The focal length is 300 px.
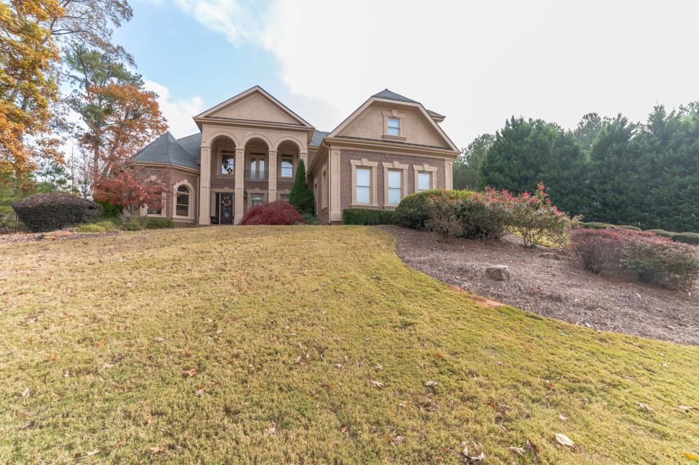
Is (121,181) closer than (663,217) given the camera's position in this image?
Yes

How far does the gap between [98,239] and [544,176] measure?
28660 mm

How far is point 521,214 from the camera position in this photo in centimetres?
949

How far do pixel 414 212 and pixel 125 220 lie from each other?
1246 cm

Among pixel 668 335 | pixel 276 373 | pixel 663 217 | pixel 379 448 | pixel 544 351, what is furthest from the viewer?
pixel 663 217

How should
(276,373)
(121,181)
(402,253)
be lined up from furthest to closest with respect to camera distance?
1. (121,181)
2. (402,253)
3. (276,373)

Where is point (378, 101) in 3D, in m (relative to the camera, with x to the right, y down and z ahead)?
(1.50, -6.77, 15.28)

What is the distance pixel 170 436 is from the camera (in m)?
2.44

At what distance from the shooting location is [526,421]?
2.68m

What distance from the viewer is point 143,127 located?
22.0 metres

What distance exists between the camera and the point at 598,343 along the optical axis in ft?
13.8

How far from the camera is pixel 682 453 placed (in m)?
2.47

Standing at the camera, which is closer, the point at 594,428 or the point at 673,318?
the point at 594,428

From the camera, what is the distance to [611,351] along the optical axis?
4.02 m

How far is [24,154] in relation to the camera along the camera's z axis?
1114 cm

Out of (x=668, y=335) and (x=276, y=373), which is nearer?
(x=276, y=373)

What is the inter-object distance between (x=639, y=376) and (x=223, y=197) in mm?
21306

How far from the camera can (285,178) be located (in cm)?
2095

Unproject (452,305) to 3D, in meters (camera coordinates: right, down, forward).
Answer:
(1.77, 1.26, 5.05)

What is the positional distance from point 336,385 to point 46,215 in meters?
15.8

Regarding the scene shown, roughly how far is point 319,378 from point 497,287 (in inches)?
172

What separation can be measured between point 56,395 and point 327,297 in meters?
3.35

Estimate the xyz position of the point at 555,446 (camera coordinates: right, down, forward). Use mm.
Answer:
(1707, 1770, 2439)
